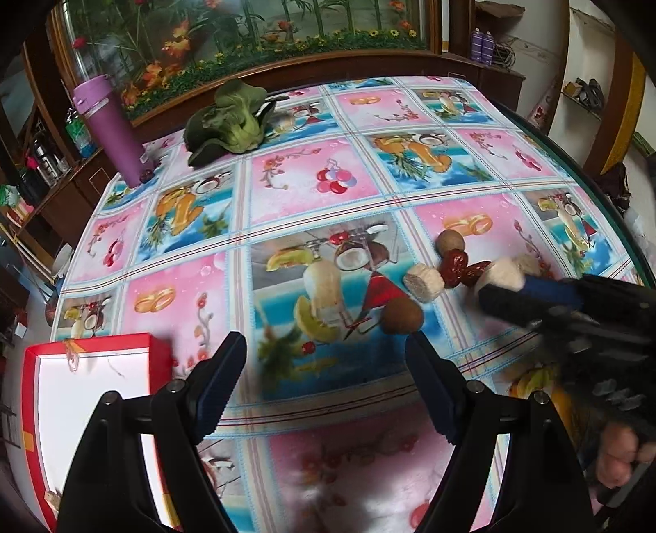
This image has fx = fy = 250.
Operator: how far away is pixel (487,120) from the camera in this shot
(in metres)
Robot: 0.301 m
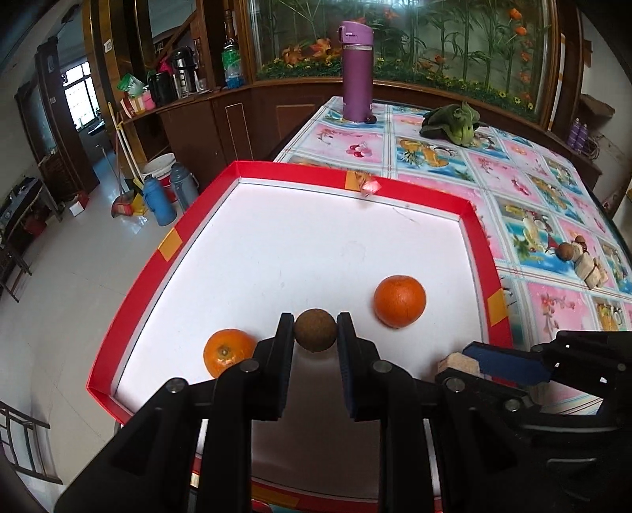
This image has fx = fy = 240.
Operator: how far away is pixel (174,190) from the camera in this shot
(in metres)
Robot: 1.276 m
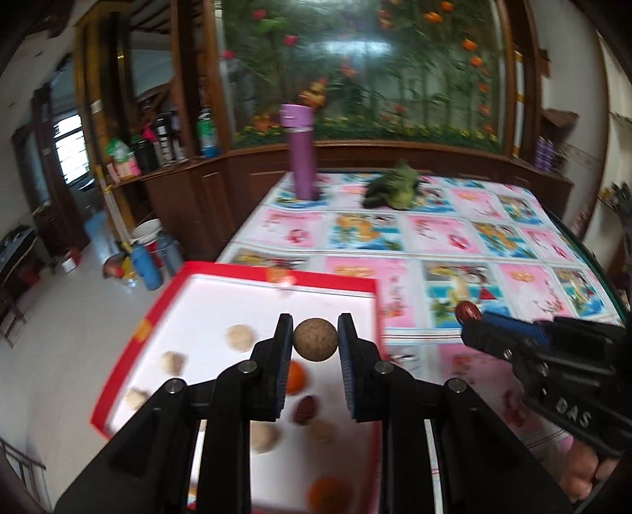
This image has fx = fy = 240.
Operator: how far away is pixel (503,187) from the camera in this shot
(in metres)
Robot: 0.508 m
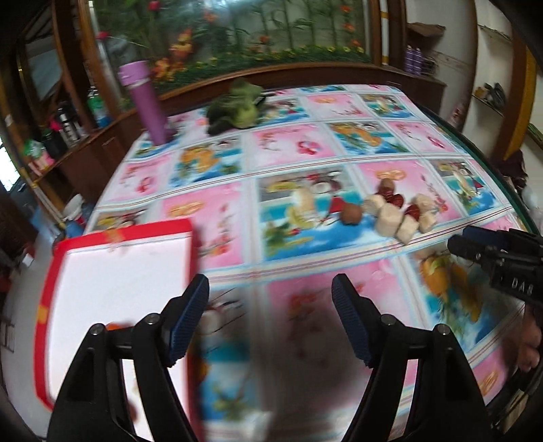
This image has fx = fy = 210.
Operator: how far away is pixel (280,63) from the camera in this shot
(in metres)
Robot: 0.944 m
